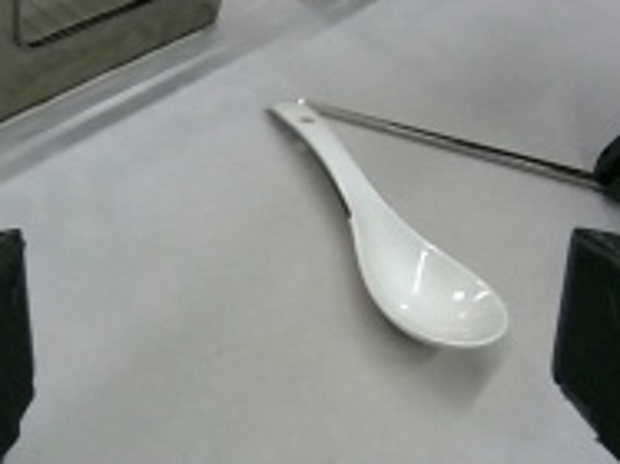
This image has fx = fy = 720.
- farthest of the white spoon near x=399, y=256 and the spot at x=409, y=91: spot at x=409, y=91
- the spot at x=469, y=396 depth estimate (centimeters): 24.6
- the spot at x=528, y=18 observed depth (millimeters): 421
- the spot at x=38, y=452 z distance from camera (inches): 7.5
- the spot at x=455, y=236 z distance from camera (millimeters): 292
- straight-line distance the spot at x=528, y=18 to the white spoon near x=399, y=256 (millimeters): 223
